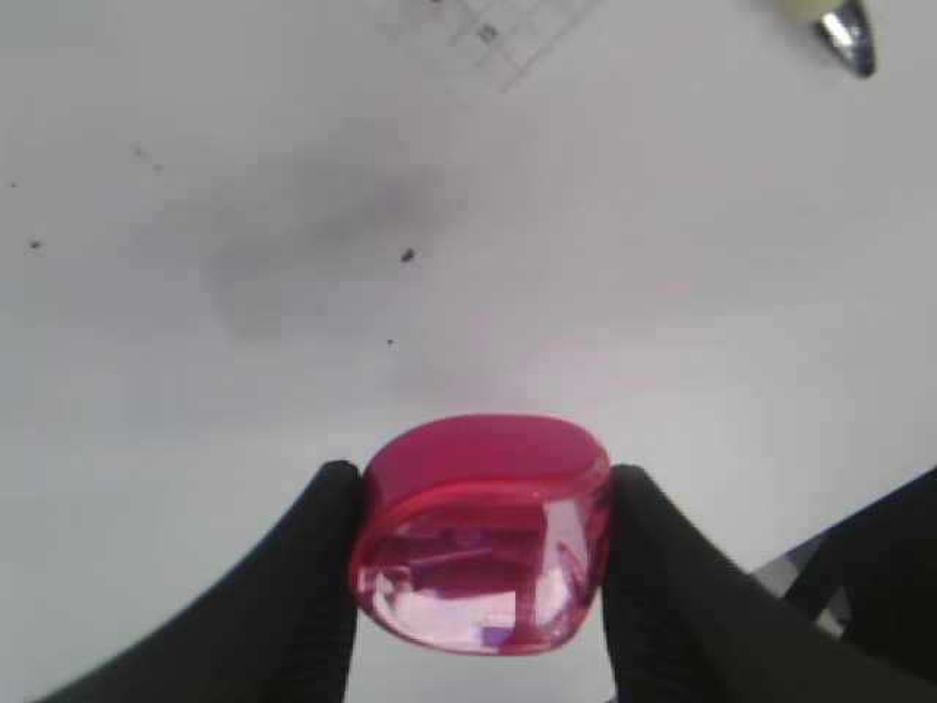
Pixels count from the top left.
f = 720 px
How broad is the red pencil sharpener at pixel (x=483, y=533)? 3.6 cm
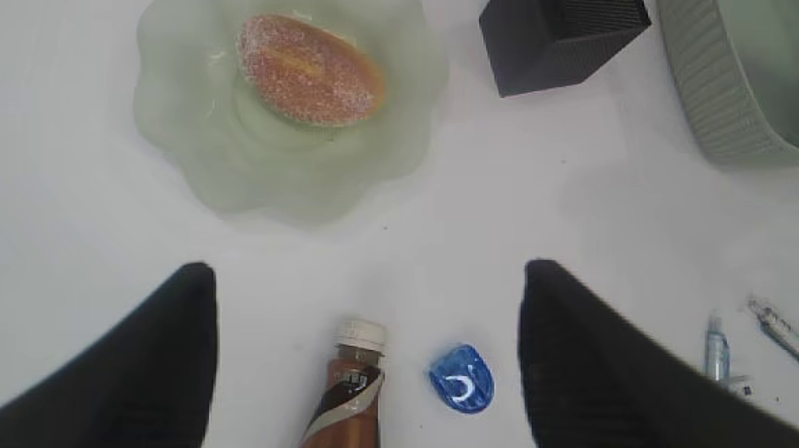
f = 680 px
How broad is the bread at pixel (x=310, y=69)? 6.6 cm
